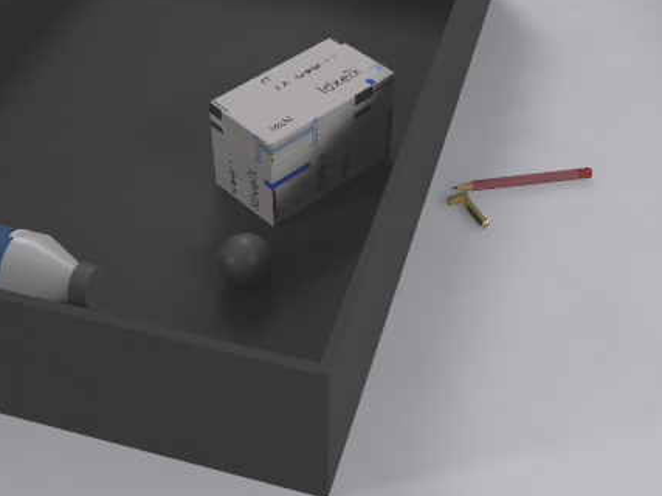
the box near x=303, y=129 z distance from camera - 71.7 cm
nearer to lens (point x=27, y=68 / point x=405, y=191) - point x=405, y=191
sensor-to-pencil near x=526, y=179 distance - 79.2 cm
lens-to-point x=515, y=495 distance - 60.1 cm
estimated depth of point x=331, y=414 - 54.4 cm
